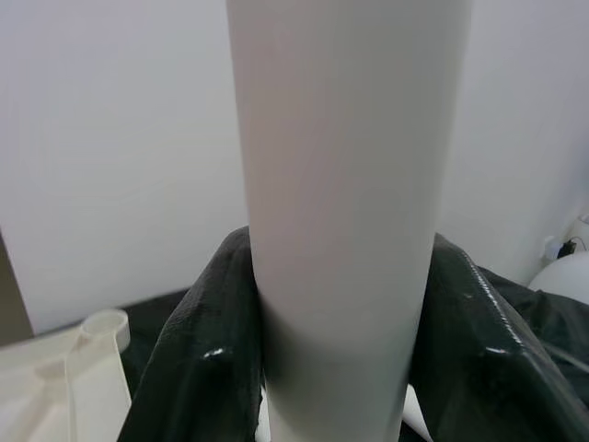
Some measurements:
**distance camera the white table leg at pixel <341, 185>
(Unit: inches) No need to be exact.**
2 in

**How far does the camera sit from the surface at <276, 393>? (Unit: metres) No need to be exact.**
0.08 m

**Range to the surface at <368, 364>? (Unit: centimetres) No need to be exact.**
6 cm

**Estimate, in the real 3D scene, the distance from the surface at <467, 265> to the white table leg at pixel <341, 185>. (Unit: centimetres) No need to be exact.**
3 cm

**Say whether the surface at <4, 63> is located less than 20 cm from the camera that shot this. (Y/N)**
N

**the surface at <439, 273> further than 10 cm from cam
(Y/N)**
N

